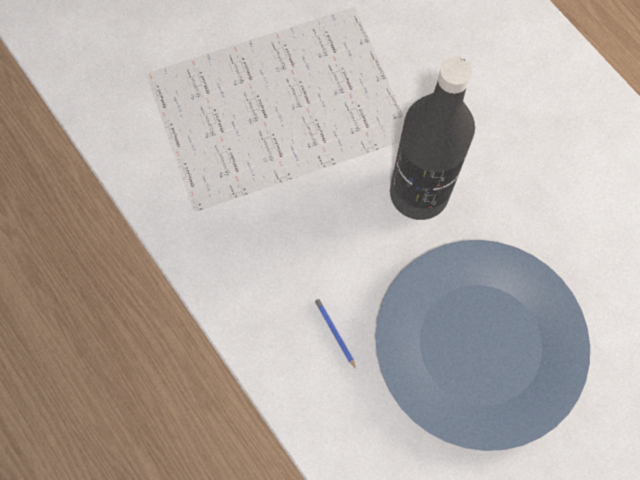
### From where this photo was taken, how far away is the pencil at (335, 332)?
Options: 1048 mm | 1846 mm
1048 mm

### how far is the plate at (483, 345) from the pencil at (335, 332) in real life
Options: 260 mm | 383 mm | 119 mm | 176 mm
176 mm

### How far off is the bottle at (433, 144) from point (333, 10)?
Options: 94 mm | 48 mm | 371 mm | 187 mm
371 mm

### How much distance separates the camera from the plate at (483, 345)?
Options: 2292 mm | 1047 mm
1047 mm

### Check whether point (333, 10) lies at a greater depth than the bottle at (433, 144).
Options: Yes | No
Yes

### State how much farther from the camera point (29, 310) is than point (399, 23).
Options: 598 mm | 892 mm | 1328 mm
598 mm

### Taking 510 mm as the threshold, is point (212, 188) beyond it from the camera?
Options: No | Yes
Yes

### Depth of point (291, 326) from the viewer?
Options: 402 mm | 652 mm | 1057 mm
1057 mm

